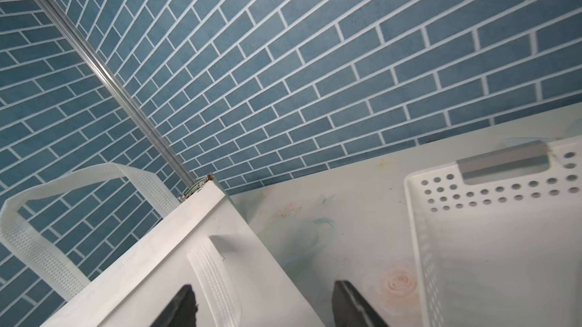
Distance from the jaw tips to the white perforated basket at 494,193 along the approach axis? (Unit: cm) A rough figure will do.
19cm.
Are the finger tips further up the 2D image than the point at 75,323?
Yes.
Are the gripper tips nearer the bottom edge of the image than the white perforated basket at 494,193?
Yes.
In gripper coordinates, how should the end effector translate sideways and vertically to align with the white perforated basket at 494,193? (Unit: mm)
307mm to the right, 81mm down.
